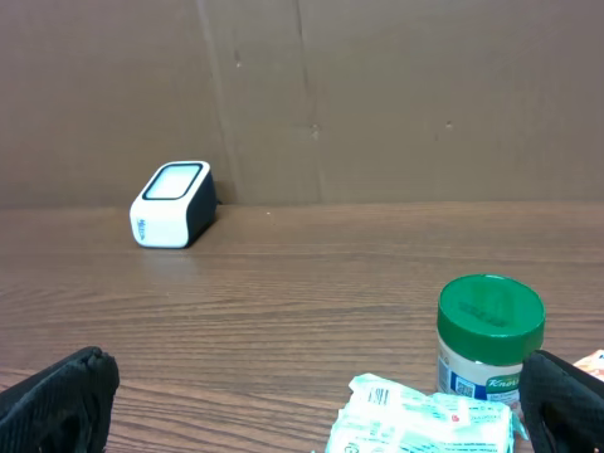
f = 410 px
the jar at pixel [490, 337] sideways distance from gripper:
Right: 3.8 inches
tool tip to the jar at pixel [490, 337] along axis:
4.7 inches
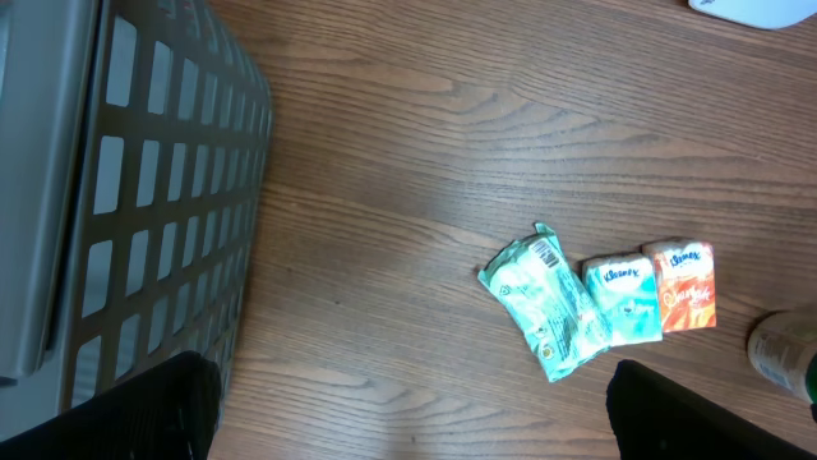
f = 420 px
the grey slatted basket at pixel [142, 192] sideways distance from gripper:
Left: 4.0 inches
tool tip to the grey slatted basket along axis:
3.0 inches
